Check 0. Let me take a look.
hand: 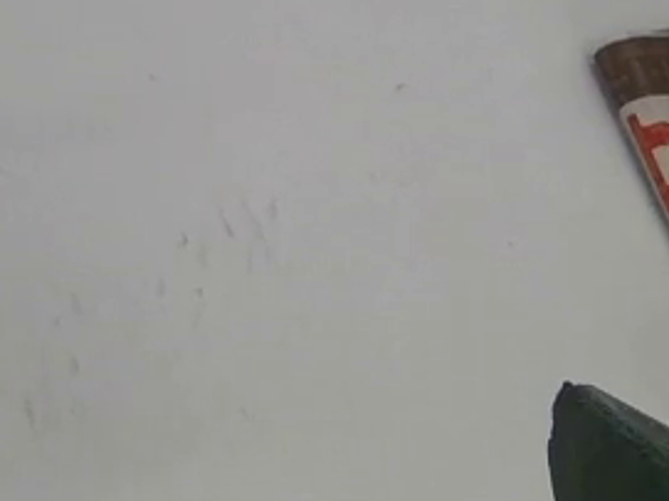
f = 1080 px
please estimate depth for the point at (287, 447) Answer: Roughly 415 millimetres.
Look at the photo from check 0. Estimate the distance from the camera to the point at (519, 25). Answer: The depth is 489 millimetres.
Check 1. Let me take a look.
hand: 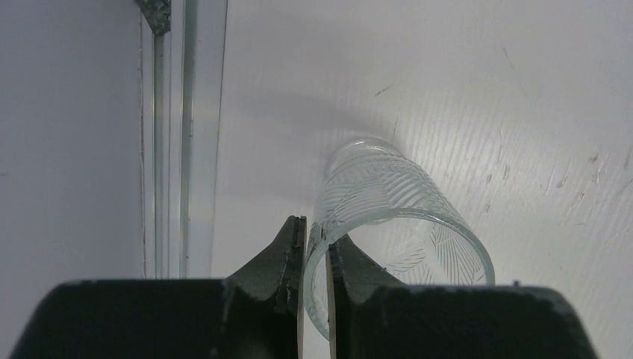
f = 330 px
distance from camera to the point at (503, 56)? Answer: It's about 191 millimetres away.
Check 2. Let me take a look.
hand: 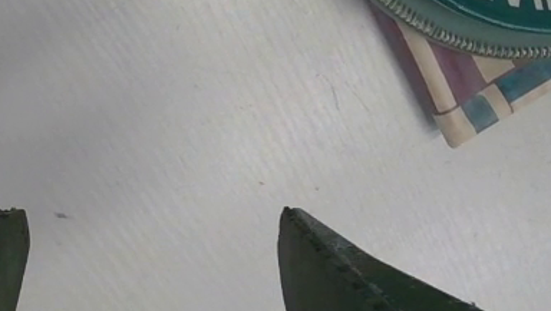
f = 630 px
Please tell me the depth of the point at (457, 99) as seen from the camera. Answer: 276 millimetres, roughly.
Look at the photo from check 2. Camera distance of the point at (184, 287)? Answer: It's roughly 292 millimetres from the lens.
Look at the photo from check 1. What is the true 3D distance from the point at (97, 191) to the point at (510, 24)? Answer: 312 millimetres or so.
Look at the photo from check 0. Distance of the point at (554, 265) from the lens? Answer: Looks like 444 millimetres.
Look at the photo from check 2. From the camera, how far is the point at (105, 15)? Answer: Around 238 millimetres.
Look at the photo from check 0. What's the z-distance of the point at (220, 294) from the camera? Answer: 439 millimetres from the camera.
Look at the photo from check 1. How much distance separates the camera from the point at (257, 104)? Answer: The camera is 216 millimetres from the point at (257, 104).
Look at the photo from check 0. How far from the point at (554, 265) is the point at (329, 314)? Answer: Around 93 millimetres.
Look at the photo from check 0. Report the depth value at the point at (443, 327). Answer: 434 millimetres.
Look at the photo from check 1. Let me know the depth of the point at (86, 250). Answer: Roughly 255 millimetres from the viewpoint.
